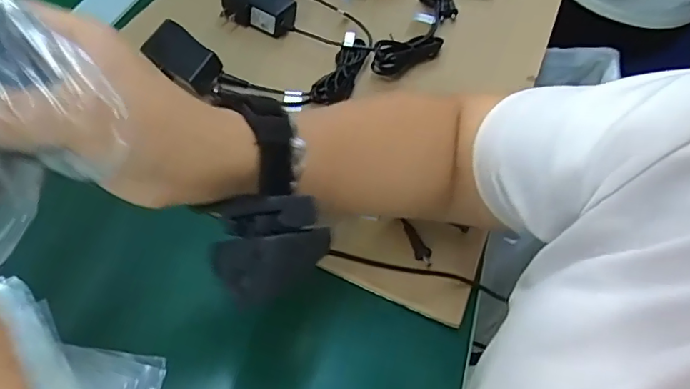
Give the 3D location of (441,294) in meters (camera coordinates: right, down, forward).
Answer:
(0.065, 0.069, 0.385)

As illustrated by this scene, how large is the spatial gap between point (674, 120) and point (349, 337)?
22.5cm

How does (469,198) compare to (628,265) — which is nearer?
(628,265)

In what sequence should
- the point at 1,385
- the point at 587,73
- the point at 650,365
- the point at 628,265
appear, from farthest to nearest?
1. the point at 587,73
2. the point at 628,265
3. the point at 650,365
4. the point at 1,385

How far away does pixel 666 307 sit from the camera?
20.4 centimetres

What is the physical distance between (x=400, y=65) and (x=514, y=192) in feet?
0.806

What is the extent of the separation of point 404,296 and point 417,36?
0.921ft

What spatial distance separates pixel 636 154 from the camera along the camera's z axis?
0.775ft

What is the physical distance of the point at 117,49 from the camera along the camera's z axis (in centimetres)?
20.5

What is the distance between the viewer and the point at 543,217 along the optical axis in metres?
0.287

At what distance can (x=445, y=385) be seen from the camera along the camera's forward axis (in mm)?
350

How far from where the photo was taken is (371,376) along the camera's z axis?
1.155ft

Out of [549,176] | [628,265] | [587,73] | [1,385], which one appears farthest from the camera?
[587,73]

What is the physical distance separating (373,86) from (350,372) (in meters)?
0.266

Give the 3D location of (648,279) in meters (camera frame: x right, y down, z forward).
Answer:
(0.111, 0.031, 0.215)

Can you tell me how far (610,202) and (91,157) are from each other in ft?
0.719

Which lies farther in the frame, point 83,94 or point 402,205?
point 402,205

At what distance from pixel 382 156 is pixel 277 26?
0.246 m

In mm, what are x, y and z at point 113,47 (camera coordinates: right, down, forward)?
(-96, -61, 203)

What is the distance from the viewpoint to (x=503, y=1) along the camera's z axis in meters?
0.604

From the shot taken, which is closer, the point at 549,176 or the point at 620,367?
the point at 620,367

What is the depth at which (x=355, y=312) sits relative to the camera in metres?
0.373

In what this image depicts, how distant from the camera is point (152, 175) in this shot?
0.214 meters
